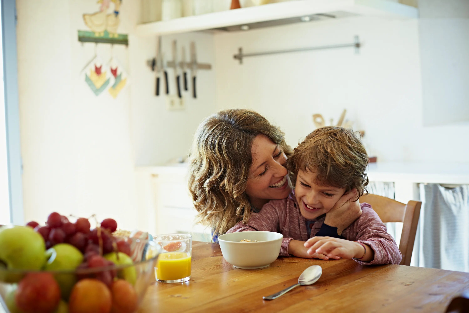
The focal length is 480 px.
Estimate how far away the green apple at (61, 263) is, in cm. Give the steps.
Edges: (65, 243), (65, 299)
Physical size parallel to the image plane ≈ 7.7 cm
Apparent size = 299 − 243 = 56 px
Depth = focal length × physical size ÷ apparent size = 480 × 7.7 ÷ 56 = 66.0 cm
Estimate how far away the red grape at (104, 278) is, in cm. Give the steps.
Edges: (96, 278), (113, 278)
Physical size parallel to the image plane ≈ 2.2 cm
Apparent size = 113 − 96 = 17 px
Depth = focal length × physical size ÷ apparent size = 480 × 2.2 ÷ 17 = 62.1 cm
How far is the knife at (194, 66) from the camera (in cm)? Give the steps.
Edges: (194, 41), (193, 98)
Physical size parallel to the image plane ≈ 37.9 cm
Apparent size = √((194 − 193)² + (98 − 41)²) = 57 px
Depth = focal length × physical size ÷ apparent size = 480 × 37.9 ÷ 57 = 319.2 cm
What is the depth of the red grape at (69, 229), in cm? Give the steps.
Edges: (63, 223), (72, 235)
Physical size parallel to the image plane ≈ 2.2 cm
Apparent size = √((72 − 63)² + (235 − 223)²) = 15 px
Depth = focal length × physical size ÷ apparent size = 480 × 2.2 ÷ 15 = 70.4 cm
